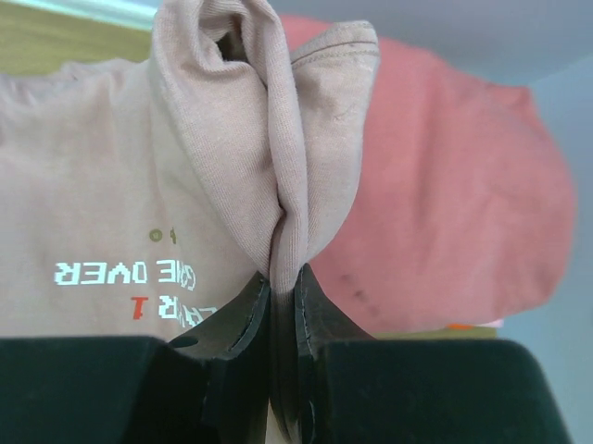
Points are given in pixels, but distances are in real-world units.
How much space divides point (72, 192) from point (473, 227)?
0.905 feet

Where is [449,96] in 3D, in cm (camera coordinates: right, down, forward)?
(12.0, -10.2, 28.9)

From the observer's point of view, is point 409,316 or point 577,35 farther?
point 577,35

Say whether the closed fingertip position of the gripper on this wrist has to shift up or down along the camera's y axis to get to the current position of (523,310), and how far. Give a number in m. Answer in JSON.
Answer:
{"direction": "down", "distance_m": 0.053}

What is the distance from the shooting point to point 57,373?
0.032 metres

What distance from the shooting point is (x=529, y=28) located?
1.042 ft

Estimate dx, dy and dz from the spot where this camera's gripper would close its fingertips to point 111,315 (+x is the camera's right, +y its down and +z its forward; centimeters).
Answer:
(-9.7, 3.1, 4.9)

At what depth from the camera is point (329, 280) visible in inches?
9.41

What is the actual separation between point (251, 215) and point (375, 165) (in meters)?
0.158

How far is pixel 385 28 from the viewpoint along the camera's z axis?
313mm

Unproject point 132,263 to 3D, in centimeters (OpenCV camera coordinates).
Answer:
(-9.4, 2.2, 20.7)

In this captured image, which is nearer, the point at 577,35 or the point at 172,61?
the point at 172,61

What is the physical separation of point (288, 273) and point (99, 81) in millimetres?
188

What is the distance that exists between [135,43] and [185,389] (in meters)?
0.301

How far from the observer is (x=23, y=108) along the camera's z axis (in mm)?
214

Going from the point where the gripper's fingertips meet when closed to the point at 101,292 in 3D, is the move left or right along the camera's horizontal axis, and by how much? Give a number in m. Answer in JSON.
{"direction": "left", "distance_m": 0.103}

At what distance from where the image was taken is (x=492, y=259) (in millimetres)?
290

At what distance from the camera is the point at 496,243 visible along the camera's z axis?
28.9 cm

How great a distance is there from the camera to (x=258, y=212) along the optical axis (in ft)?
0.406

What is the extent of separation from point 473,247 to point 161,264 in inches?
8.88

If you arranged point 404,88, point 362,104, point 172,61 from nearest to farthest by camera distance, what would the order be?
point 172,61 → point 362,104 → point 404,88

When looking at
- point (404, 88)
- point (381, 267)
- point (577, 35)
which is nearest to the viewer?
point (381, 267)

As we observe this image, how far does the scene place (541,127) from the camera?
0.317 metres

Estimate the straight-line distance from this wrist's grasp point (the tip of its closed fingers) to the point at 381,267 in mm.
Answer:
119

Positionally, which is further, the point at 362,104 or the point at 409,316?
the point at 409,316

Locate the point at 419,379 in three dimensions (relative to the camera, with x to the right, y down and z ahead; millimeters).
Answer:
(10, 13, 31)

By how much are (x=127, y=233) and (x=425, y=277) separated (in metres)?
0.201
